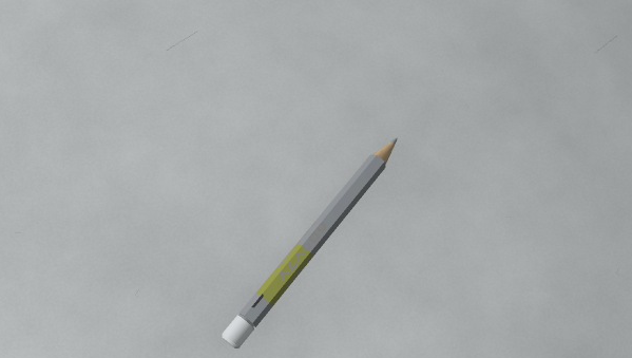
### Compute the depth of the pencil at (306, 248) in camera coordinates.
Its depth is about 228 millimetres.

### Work out how far the surface at (346, 185) is from the camera's viewpoint.
It's roughly 241 millimetres from the lens.

### I want to know how far the surface at (206, 297) is from the camera.
Somewhere near 223 millimetres.

### Which is closer: the surface at (428, 151), the surface at (10, 290)?
The surface at (10, 290) is the nearer one.

### How far from the camera would you say the surface at (316, 196) is?
Around 243 millimetres.

### nearer the camera? the surface at (22, 239) or the surface at (245, 69)
The surface at (22, 239) is the nearer one.

